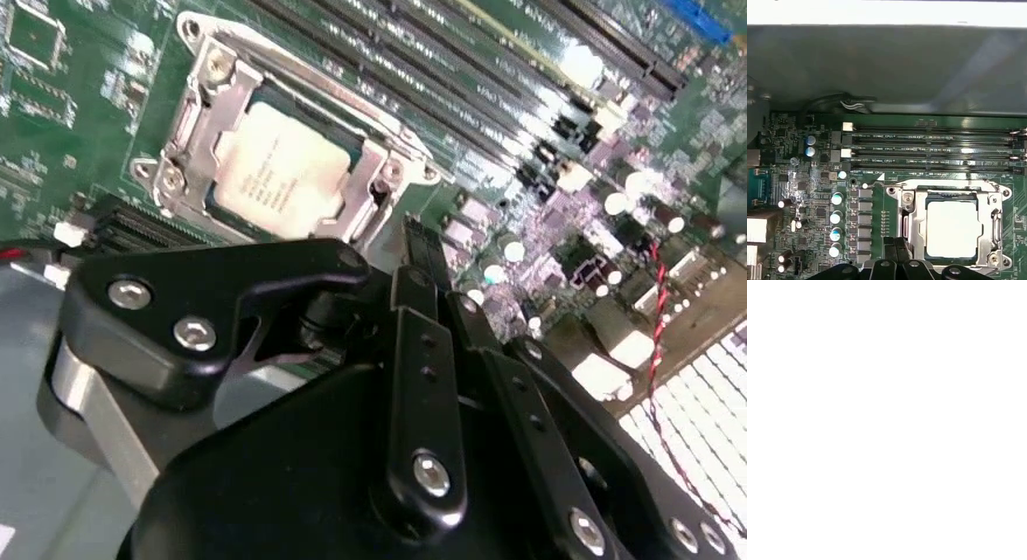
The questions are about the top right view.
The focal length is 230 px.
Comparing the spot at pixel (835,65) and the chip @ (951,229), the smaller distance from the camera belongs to the spot at pixel (835,65).
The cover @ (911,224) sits 18.2 cm from the camera.
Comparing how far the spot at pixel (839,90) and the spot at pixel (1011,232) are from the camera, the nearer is the spot at pixel (839,90).
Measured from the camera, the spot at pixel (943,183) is 19.1 cm away.
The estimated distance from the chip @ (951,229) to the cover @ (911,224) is 3.1 cm.
